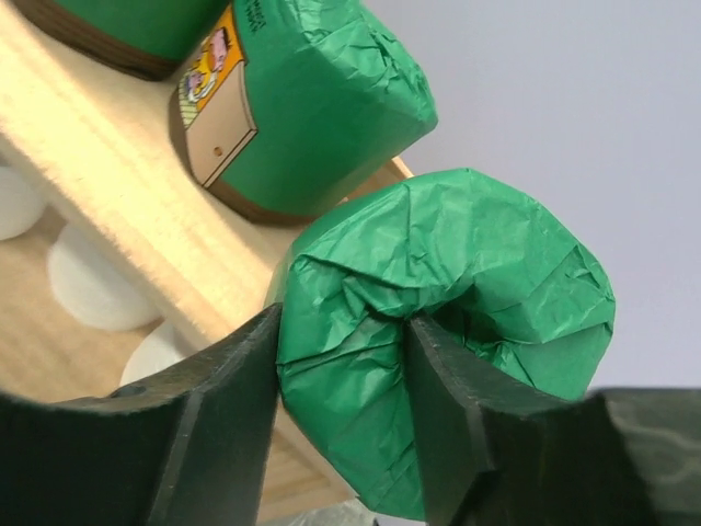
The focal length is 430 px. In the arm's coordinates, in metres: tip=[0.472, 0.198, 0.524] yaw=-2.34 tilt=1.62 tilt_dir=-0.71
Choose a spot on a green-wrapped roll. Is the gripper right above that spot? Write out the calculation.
Green-wrapped roll: at (454, 246)
Where the gripper would land: (343, 314)
Gap right in the image ~ 0.009 m
Gap up in the image ~ 0.008 m
Image right, in the arm's axes = (cos(yaw), sin(yaw)) = (cos(-2.34), sin(-2.34)) = (-0.696, -0.718)
Image up, in the arm's axes = (-sin(yaw), cos(yaw)) = (0.718, -0.696)
Move = gap right * image right + gap up * image up = 0.009 * (-0.696, -0.718) + 0.008 * (0.718, -0.696) = (-0.001, -0.012) m
New position = tip + move = (0.472, 0.198) + (-0.001, -0.012) = (0.471, 0.186) m
Length of the move = sqrt((-0.001)**2 + (-0.012)**2) = 0.012 m
Lined up (within 0.02 m)? 0.012 < 0.02, so yes
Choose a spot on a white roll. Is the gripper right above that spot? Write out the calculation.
White roll: at (89, 287)
Where the gripper would land: (343, 314)
Gap right in the image ~ -0.059 m
Gap up in the image ~ 0.129 m
Image right, in the arm's axes = (cos(yaw), sin(yaw)) = (cos(-2.34), sin(-2.34)) = (-0.696, -0.718)
Image up, in the arm's axes = (-sin(yaw), cos(yaw)) = (0.718, -0.696)
Move = gap right * image right + gap up * image up = -0.059 * (-0.696, -0.718) + 0.129 * (0.718, -0.696) = (0.134, -0.047) m
New position = tip + move = (0.472, 0.198) + (0.134, -0.047) = (0.606, 0.151) m
Length of the move = sqrt(0.134**2 + (-0.047)**2) = 0.142 m
Lined up (within 0.02 m)? 0.142 >= 0.02, so no
